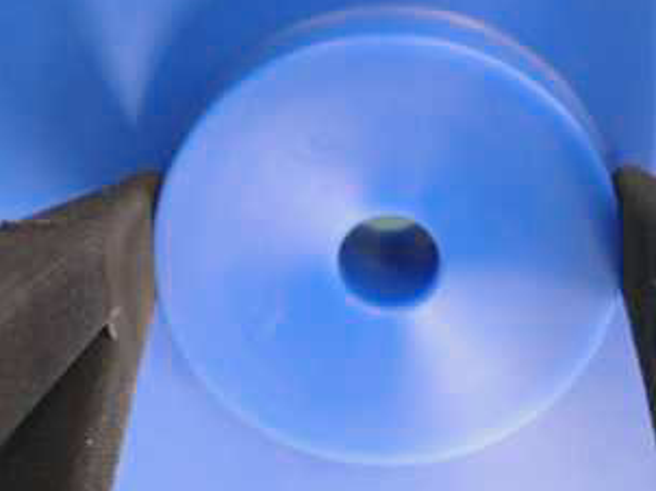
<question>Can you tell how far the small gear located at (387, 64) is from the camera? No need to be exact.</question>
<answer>16 cm</answer>
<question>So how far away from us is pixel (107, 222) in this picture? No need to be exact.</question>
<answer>15 cm</answer>
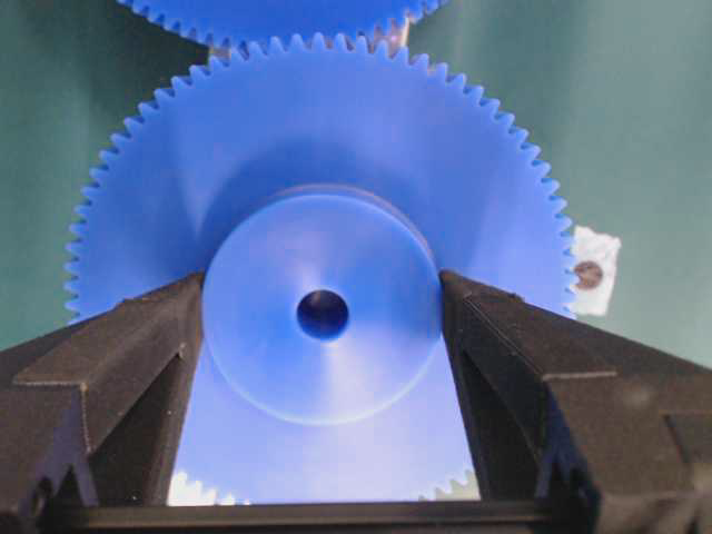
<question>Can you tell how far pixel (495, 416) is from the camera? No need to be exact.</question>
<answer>13 cm</answer>
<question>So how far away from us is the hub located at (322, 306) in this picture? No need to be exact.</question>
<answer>17 cm</answer>
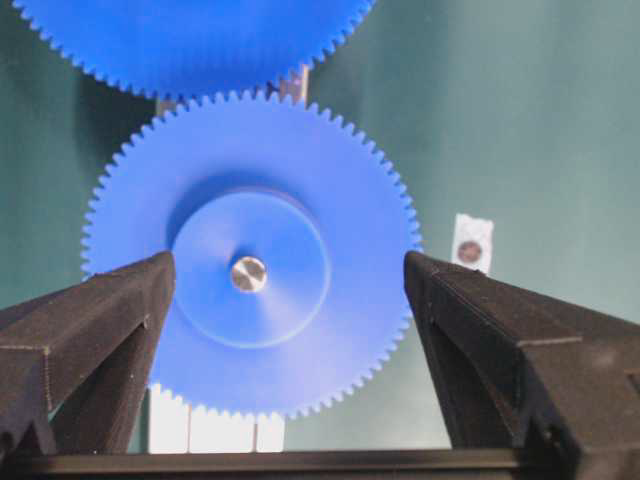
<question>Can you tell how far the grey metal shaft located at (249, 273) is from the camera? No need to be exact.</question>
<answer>19 cm</answer>
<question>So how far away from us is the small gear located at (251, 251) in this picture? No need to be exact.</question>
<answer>19 cm</answer>
